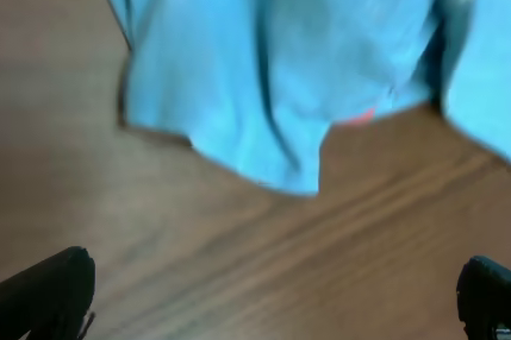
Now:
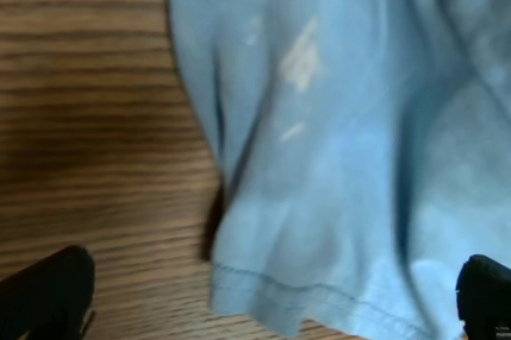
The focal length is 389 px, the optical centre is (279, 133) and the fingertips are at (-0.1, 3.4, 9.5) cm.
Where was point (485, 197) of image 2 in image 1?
[311, 47]
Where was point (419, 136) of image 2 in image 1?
[266, 15]
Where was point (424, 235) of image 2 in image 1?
[279, 89]
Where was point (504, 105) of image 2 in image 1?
out of view
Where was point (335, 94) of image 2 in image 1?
out of view
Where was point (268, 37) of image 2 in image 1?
out of view
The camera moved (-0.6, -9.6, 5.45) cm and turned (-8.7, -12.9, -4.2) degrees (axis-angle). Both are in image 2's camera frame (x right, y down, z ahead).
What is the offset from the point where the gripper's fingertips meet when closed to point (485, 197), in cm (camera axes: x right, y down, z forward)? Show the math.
In image 1: (311, 47)
Lens distortion: small
With the camera's turn undone = (311, 47) rotated by (8.7, 12.9, 4.2) degrees = (416, -17)
Disparity in y = -17 - 197 = -214 px
Pixels from centre = -17 - 133 = -150 px
Depth = (focal length * move down - pixels from centre * move ahead) / disparity = (389 * (-9.6) - (-150) * 5.45) / (-214) = (-3734.4 - (-817.5)) / (-214) = -2916.9 / (-214) = 13.6 cm
Right of the camera = (x - centre x) * depth / focal length = (485 - 279) * 13.6 / 389 = 7.2 cm
Down from the camera = (y - centre y) * depth / focal length = (197 - 133) * 13.6 / 389 = 2.2 cm
From the fingertips = (right, down, depth) - fingertips = (7.2, 2.2, 13.6) - (-0.1, 3.4, 9.5) = (7.3, -1.2, 4.1) cm
Between the fingers? no
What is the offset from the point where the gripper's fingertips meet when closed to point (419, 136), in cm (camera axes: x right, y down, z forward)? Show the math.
In image 1: (266, 15)
Lens distortion: small
With the camera's turn undone = (266, 15) rotated by (8.7, 12.9, 4.2) degrees = (368, -54)
Disparity in y = -54 - 136 = -190 px
Pixels from centre = -54 - 133 = -187 px
Depth = (focal length * move down - pixels from centre * move ahead) / disparity = (389 * (-9.6) - (-187) * 5.45) / (-190) = (-3734.4 - (-1019.15)) / (-190) = -2715.25 / (-190) = 14.3 cm
Right of the camera = (x - centre x) * depth / focal length = (419 - 279) * 14.3 / 389 = 5.1 cm
Down from the camera = (y - centre y) * depth / focal length = (136 - 133) * 14.3 / 389 = 0.1 cm
From the fingertips = (right, down, depth) - fingertips = (5.1, 0.1, 14.3) - (-0.1, 3.4, 9.5) = (5.2, -3.3, 4.8) cm
Between the fingers? no
